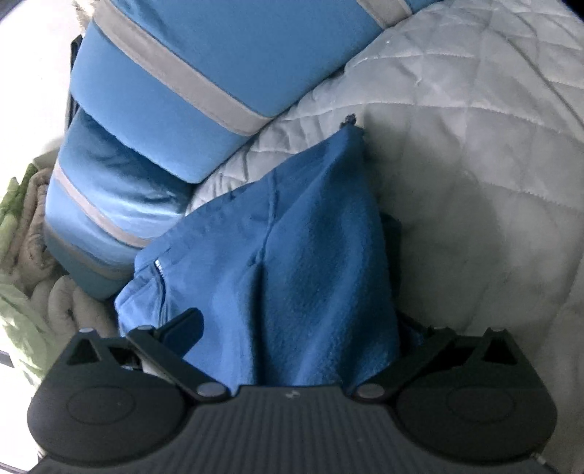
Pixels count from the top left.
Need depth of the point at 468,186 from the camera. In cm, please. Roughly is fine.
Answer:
12
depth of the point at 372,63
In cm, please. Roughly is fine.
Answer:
19
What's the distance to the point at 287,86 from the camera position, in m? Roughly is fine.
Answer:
0.26
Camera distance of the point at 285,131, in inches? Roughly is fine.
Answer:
12
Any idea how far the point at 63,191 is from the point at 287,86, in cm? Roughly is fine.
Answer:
52
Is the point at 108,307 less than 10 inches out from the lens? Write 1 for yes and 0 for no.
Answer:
0
